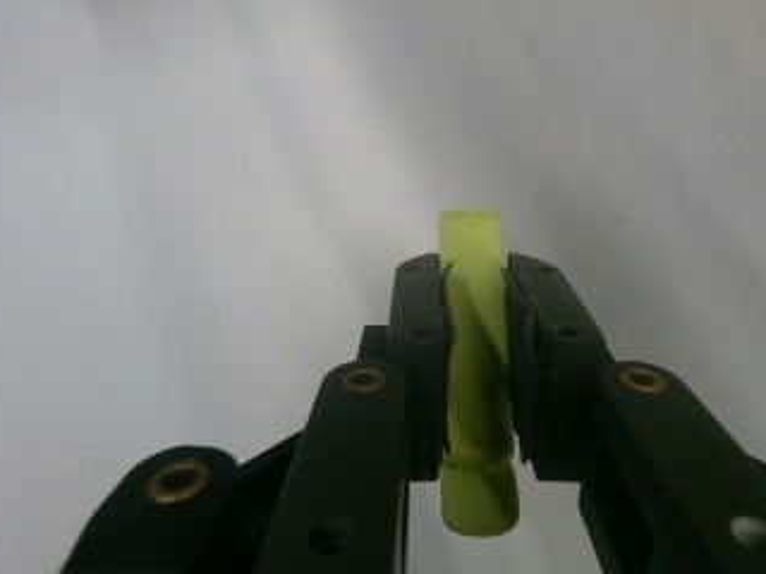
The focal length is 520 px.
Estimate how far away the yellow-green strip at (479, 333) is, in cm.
8.8
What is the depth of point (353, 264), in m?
0.16
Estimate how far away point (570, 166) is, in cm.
16.4
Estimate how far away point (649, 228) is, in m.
0.16
